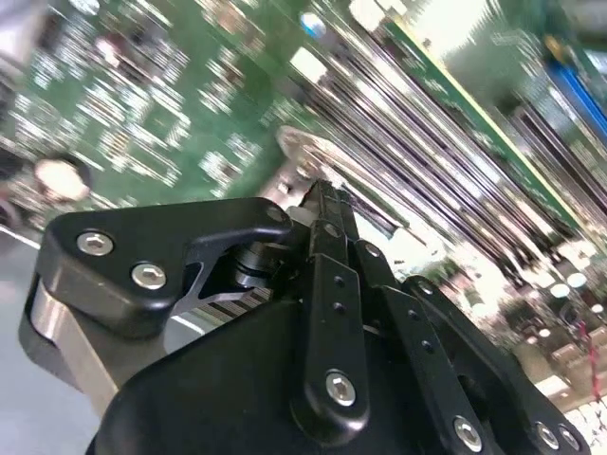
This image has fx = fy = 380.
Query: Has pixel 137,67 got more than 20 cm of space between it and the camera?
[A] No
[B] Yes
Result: A
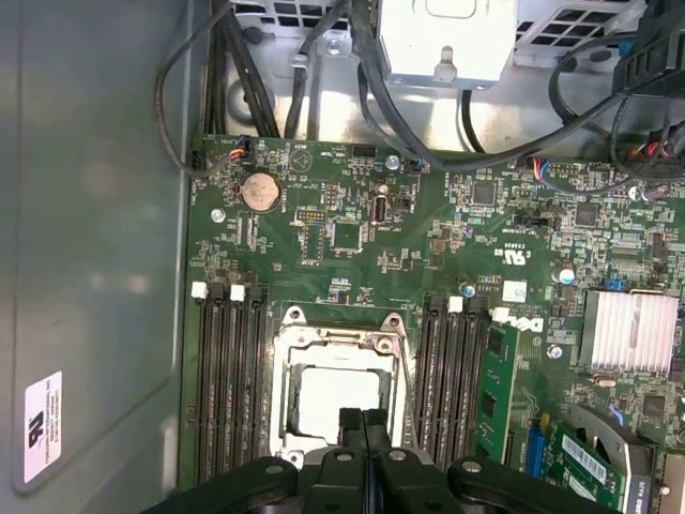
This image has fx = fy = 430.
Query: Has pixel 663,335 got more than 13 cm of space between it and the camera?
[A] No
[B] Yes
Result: B
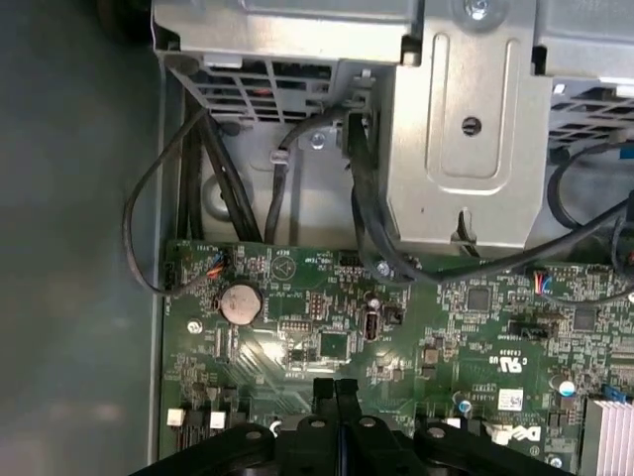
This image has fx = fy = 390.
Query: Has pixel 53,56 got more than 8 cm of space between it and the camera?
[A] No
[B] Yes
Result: B
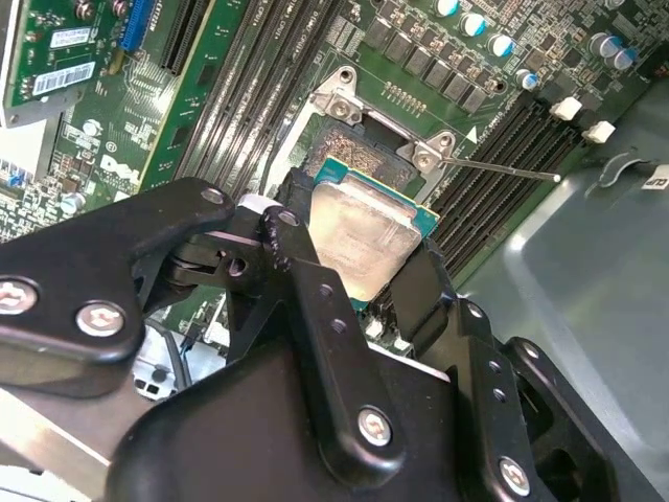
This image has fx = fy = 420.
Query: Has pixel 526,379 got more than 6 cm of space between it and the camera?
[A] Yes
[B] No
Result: A
